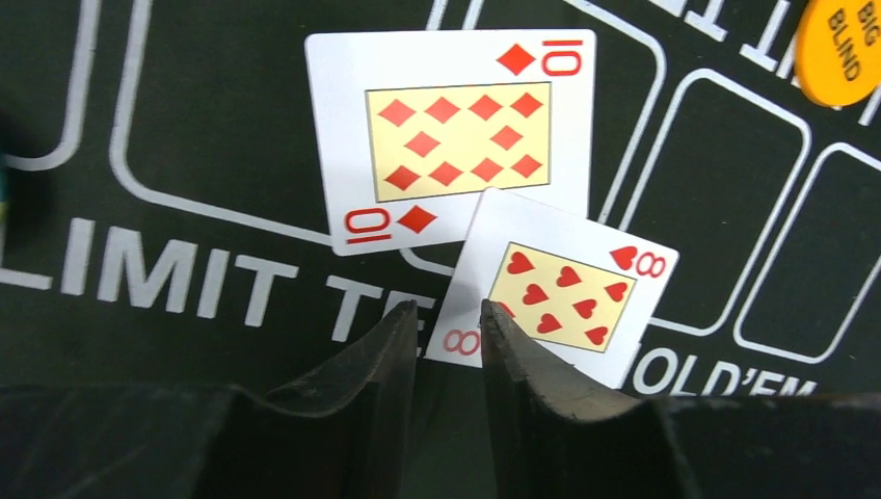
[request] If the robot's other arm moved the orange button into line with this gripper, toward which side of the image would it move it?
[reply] left
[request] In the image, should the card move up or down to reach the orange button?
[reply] up
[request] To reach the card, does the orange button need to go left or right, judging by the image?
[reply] left
